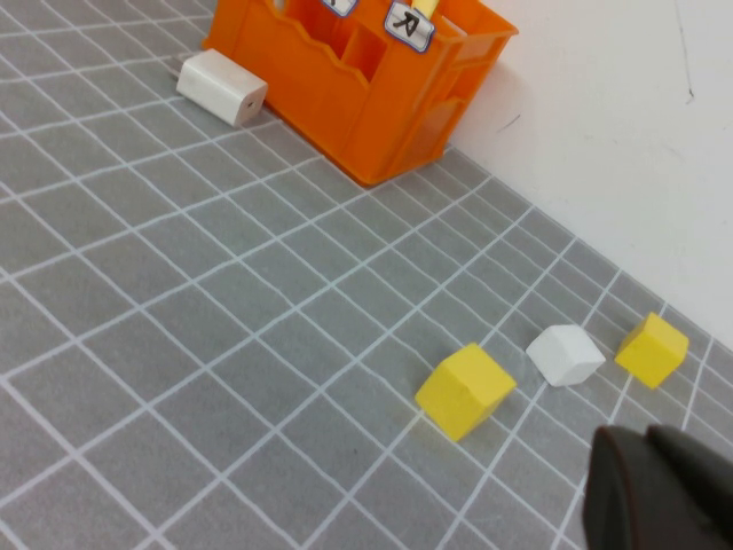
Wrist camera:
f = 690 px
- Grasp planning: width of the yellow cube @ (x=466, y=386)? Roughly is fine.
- I'd say 2 inches.
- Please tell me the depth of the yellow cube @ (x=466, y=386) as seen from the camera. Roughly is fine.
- Its depth is about 15 inches.
